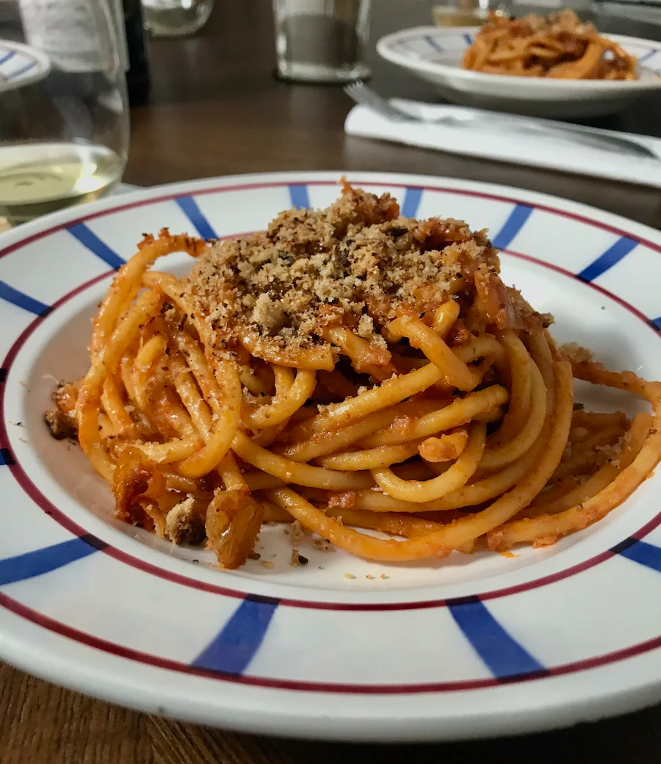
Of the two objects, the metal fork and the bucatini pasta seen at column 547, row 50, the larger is the metal fork.
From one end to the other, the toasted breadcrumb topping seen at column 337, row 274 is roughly 11.0 cm.
